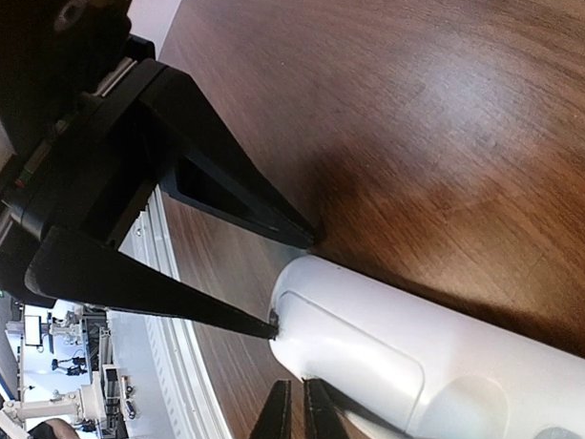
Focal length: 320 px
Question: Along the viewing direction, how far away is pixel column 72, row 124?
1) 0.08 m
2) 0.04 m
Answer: 1)

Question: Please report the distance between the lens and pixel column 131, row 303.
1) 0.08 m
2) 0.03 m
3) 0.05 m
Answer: 1)

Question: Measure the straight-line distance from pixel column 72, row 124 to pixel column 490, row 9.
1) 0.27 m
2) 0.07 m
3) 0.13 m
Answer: 3)

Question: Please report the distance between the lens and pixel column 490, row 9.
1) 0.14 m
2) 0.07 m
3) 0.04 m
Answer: 2)

